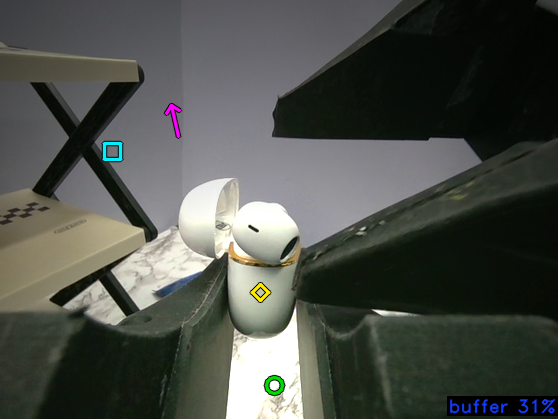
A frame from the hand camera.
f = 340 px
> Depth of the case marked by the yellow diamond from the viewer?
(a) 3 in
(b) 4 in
b
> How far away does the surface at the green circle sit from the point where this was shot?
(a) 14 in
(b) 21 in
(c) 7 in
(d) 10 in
b
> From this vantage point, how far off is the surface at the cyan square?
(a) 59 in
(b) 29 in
b
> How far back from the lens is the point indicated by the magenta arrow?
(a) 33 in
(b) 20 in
a
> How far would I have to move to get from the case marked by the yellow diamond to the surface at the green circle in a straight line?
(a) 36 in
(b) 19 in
b
